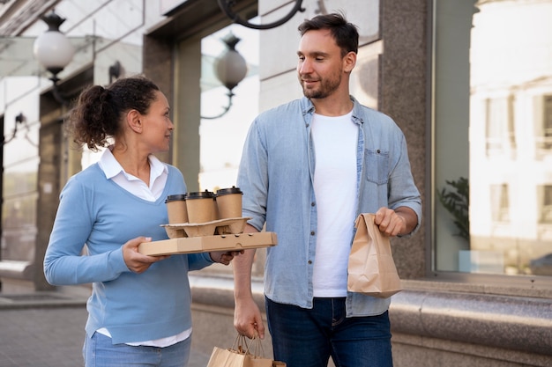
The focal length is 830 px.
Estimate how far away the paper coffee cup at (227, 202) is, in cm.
276.6
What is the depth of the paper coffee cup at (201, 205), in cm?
271.7
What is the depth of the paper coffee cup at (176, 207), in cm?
275.2
